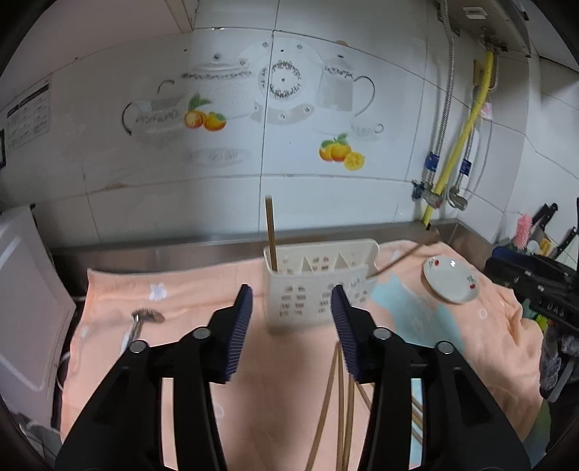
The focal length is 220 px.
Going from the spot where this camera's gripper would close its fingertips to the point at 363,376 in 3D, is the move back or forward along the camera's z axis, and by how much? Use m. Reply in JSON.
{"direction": "back", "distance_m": 0.066}

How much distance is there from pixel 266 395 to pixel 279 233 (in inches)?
11.29

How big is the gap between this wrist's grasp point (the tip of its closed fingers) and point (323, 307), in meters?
0.235

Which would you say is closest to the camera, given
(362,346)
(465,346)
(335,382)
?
(362,346)

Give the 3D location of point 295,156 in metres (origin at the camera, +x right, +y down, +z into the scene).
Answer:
(0.007, -0.131, 0.364)

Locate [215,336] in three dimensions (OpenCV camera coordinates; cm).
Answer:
(-3.0, 4.0, 7.8)

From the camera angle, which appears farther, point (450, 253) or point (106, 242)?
point (450, 253)

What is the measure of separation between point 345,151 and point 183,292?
401 millimetres

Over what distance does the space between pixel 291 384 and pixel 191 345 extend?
0.918ft

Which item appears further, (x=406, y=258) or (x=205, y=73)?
(x=406, y=258)

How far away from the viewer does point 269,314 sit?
0.334m

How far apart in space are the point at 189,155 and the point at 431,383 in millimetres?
372

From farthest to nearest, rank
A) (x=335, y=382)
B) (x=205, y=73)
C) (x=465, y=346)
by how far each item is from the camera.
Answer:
(x=465, y=346) → (x=335, y=382) → (x=205, y=73)

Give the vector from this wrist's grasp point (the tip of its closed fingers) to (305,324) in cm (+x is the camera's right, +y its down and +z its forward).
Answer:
(2.5, 11.9, 23.0)

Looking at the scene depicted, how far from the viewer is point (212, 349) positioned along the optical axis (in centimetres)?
7.2

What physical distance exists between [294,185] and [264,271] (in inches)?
6.52

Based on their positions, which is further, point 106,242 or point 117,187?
point 106,242

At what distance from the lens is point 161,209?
338 millimetres

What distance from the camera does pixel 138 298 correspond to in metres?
0.353

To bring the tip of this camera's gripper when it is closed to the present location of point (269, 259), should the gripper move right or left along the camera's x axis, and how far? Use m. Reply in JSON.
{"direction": "left", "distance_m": 0.031}

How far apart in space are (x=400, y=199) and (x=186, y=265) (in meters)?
0.490

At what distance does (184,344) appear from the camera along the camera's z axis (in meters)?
0.069

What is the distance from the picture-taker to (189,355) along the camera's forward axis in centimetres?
6.4

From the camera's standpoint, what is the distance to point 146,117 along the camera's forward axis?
250 millimetres

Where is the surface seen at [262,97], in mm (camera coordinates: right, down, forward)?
(-44, -208, 294)

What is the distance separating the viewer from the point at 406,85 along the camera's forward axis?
334mm

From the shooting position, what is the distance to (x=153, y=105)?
244 millimetres
